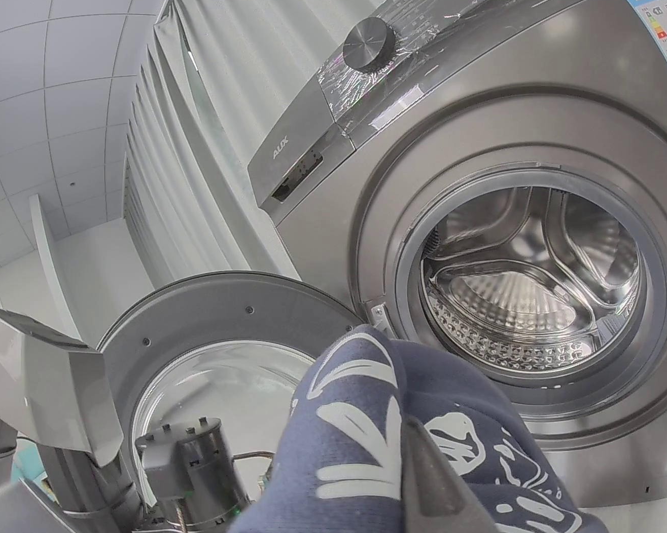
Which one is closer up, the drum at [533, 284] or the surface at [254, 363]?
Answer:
the surface at [254, 363]
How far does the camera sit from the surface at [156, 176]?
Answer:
184.3 cm
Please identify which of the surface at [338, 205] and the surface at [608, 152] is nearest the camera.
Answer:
the surface at [608, 152]
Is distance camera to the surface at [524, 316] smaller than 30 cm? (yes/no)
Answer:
no
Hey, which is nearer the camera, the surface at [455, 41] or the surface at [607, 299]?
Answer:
the surface at [455, 41]
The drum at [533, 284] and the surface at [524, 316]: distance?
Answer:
7.9 cm
